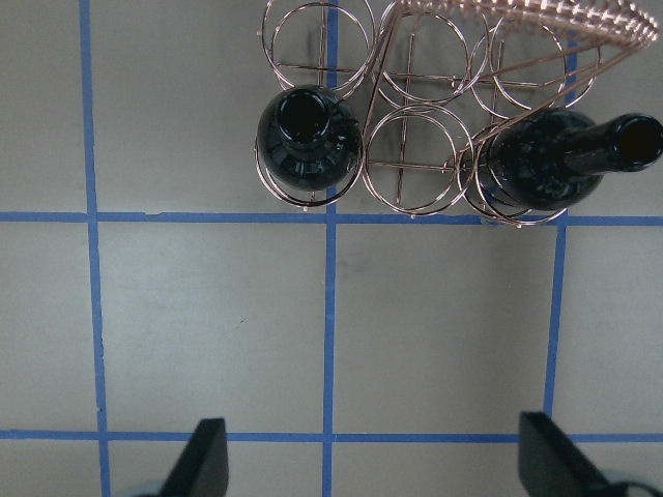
What's the distance between pixel [146, 356] and pixel [45, 311] in cm? Tell me briefly.

Approximately 11.6 cm.

nearer the camera? pixel [630, 44] or pixel [364, 335]
Answer in a sentence.

I'd say pixel [630, 44].

What's the distance from my viewpoint to pixel [243, 337] in cm? Answer in a sentence.

I'd estimate 50.9 cm.

How far back from the lens is pixel [45, 311] in cm? Tell me briefly.

Roughly 50.4 cm from the viewpoint.

what depth is pixel [146, 356] at
Report lengths in cm. Tell me briefly.

Approximately 51.1 cm.

